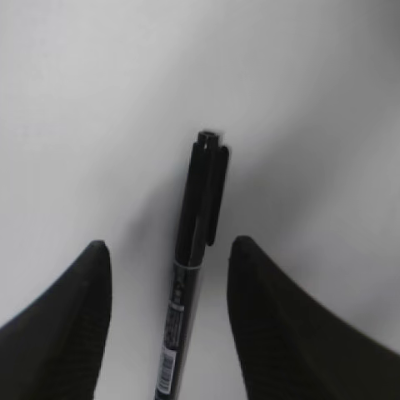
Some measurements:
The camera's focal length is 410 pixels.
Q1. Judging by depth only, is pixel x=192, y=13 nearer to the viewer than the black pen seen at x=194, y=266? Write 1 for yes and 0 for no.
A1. 1

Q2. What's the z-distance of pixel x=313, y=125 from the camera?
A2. 5.7 inches

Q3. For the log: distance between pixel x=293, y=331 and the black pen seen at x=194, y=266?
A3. 3.1 inches

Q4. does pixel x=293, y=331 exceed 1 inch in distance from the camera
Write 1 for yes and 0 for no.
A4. 1

